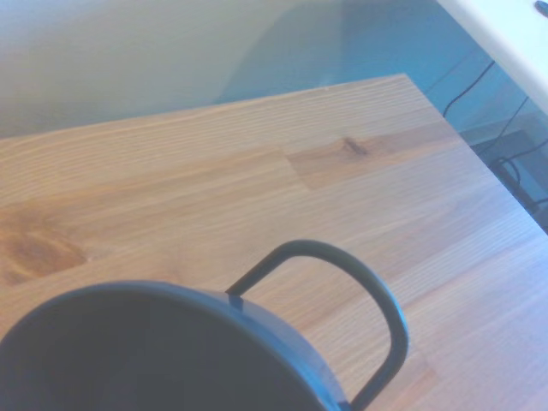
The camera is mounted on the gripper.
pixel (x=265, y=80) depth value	0.880 meters
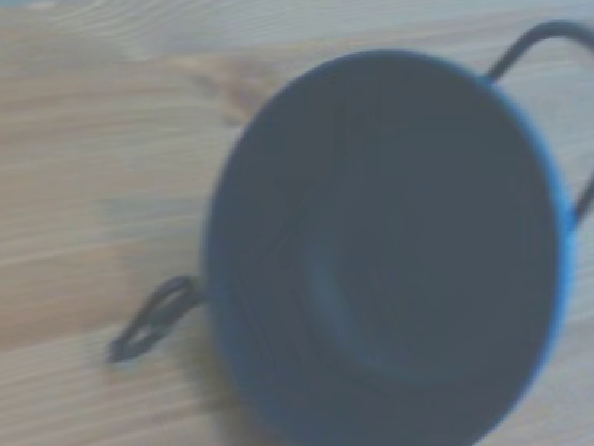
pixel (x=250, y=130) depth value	0.295 meters
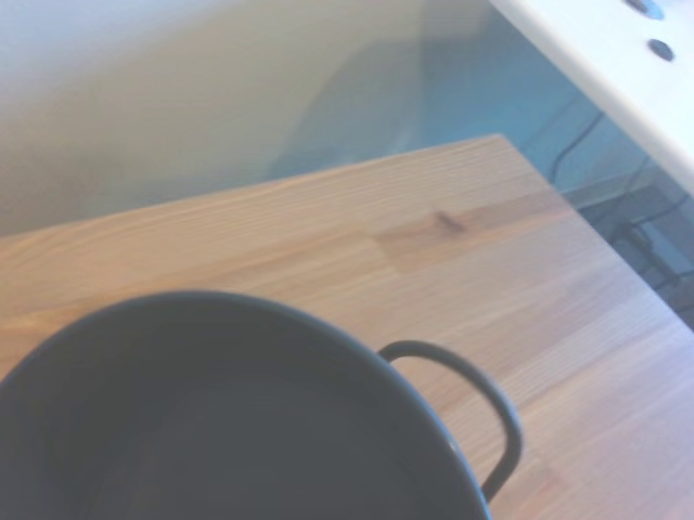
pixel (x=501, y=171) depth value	0.487 meters
